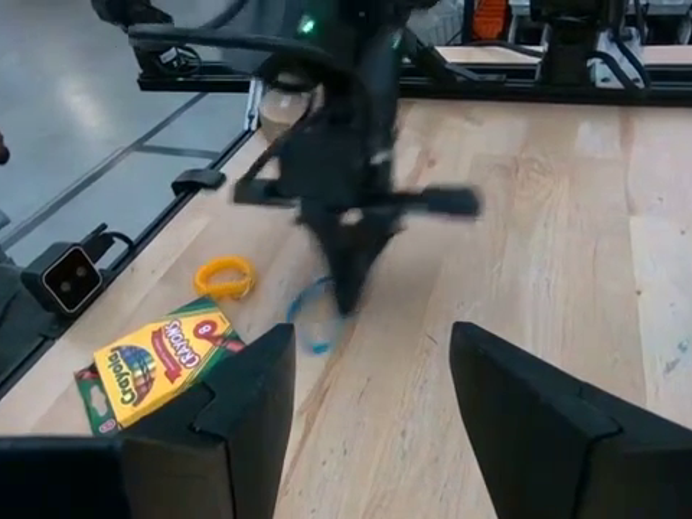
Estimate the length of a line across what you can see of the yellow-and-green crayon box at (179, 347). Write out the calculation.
Actual size ≈ 9.7 cm
Edges: (105, 393), (225, 319)
Size in pixels = sqrt((225 - 105)^2 + (393 - 319)^2) = 141 px
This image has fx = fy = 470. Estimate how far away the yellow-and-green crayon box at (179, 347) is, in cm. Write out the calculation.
Distance from the camera = focal length * actual size / size in pixels = 470 * 9.7 / 141 = 32.3 cm
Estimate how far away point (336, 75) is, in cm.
28.7
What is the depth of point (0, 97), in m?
3.68
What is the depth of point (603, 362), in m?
0.30
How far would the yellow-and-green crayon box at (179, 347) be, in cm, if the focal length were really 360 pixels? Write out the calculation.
Distance from the camera = focal length * actual size / size in pixels = 360 * 9.7 / 141 = 24.8 cm
